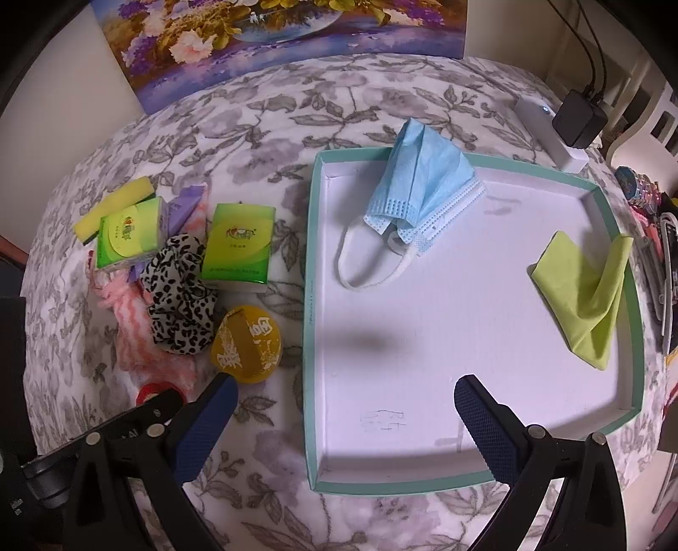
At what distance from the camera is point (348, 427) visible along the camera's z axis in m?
0.151

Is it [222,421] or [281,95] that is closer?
[222,421]

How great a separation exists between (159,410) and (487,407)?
17.3cm

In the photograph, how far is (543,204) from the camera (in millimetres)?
178

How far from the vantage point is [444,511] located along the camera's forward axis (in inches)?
5.03

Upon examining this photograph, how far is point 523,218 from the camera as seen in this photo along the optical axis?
0.577ft

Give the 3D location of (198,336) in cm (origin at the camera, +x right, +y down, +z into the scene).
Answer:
(-10.5, 2.7, 16.6)

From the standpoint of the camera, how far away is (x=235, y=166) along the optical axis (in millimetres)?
219

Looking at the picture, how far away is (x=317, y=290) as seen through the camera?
17.2 cm

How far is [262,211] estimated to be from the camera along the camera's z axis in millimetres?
176

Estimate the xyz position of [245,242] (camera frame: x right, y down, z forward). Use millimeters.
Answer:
(-66, -38, 164)

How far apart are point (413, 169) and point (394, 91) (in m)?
0.192

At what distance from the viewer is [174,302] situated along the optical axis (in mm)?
146

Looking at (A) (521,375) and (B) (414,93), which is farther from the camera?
(B) (414,93)

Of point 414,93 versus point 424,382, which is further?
point 414,93

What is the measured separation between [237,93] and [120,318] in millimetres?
329

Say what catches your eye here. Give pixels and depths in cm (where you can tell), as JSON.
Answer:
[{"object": "flower painting", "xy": [276, 38]}, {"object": "blue face mask", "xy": [423, 182], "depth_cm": 13.8}, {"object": "teal-rimmed white tray", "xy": [309, 296], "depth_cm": 14.7}, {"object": "green cloth", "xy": [584, 292]}, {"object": "white power bank", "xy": [551, 131]}]

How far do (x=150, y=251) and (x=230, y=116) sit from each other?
0.664 ft
